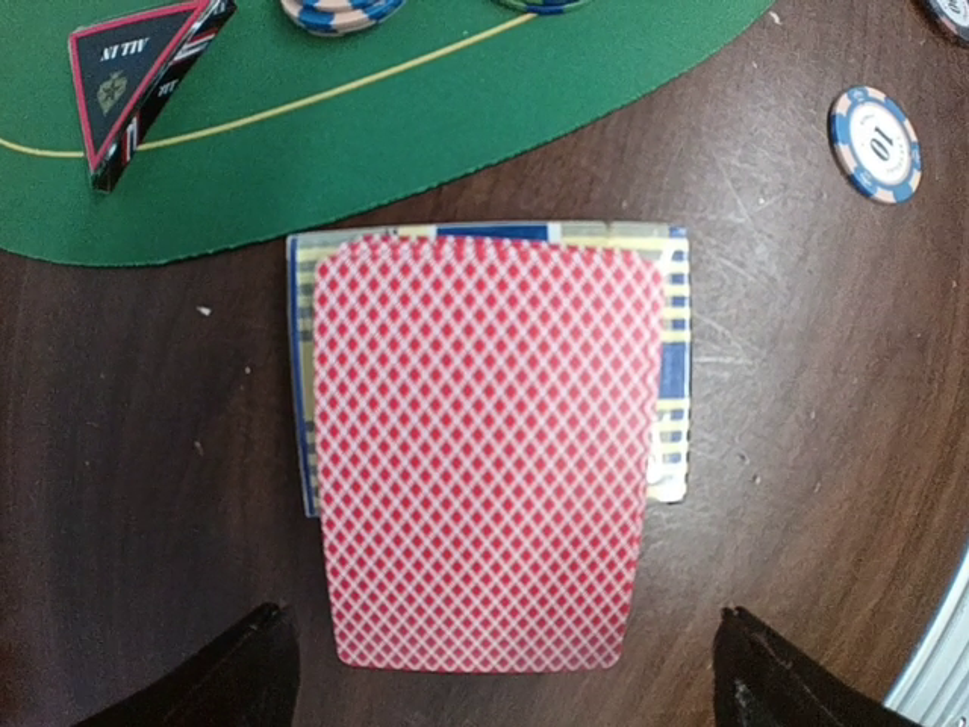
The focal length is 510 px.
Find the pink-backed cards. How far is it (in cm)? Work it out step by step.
Pixel: (485, 455)
Edge pixels: (317, 448), (647, 463)
Span in the image = sqrt((647 - 317)^2 + (463 - 448)^2) = 330 px
Actual span ≈ 6.4 cm
Depth = focal length * actual span / span in the image = 510 * 6.4 / 330 = 9.9 cm
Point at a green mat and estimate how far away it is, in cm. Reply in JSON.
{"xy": [454, 137], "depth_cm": 12.0}
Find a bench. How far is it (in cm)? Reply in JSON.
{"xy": [818, 455], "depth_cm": 13.3}
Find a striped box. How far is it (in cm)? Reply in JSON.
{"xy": [676, 379], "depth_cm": 10.9}
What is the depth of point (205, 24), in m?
0.107
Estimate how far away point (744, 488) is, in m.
0.133
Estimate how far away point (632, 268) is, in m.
0.091
